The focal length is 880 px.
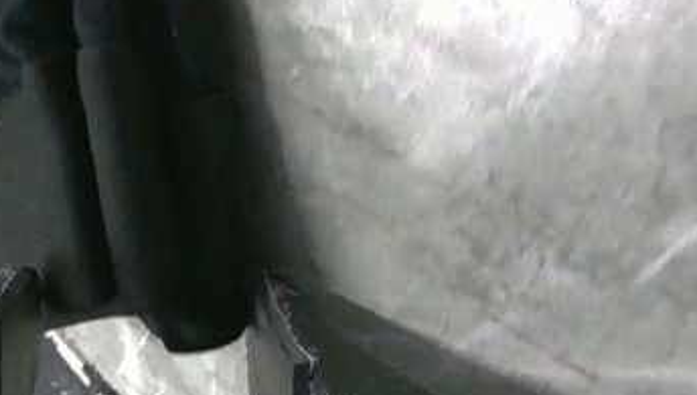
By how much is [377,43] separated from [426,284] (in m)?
0.034

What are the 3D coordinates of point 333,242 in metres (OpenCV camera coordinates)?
(-0.003, 0.007, 0.137)

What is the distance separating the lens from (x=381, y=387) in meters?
0.093

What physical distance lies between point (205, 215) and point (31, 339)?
3.6 centimetres

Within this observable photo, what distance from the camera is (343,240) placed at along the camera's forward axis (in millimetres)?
135

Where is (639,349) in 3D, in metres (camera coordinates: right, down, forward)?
(0.032, 0.017, 0.106)

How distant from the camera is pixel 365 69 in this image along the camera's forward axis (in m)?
0.119

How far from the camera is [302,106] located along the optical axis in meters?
0.131

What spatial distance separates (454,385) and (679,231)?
0.044 metres

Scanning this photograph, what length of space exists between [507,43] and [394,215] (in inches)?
1.27

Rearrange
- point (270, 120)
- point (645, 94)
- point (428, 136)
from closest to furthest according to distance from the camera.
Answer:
1. point (645, 94)
2. point (428, 136)
3. point (270, 120)

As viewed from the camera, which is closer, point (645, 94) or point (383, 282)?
point (645, 94)

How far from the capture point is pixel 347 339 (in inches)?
4.27

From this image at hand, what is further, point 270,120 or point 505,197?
point 270,120

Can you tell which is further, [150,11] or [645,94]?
[150,11]

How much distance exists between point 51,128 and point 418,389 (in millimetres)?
80

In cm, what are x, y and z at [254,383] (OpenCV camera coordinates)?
(-1.6, 3.1, 14.6)

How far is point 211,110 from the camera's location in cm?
13.6

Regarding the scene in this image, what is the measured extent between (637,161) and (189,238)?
0.072 metres

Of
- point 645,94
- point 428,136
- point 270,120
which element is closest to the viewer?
point 645,94

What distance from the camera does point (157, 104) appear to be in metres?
0.136

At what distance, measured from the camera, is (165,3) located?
0.132 m

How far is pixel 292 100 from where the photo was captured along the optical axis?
0.131m
